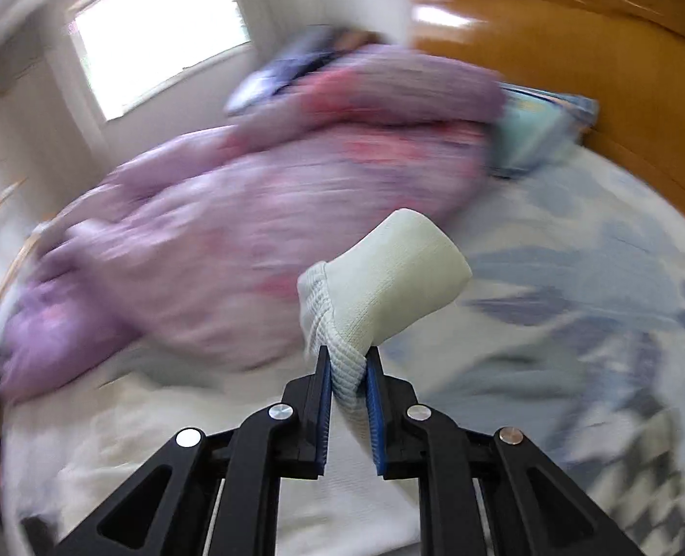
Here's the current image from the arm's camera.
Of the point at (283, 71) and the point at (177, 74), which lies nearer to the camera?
the point at (283, 71)

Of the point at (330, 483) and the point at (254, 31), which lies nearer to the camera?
the point at (330, 483)

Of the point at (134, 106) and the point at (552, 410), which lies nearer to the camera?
the point at (552, 410)

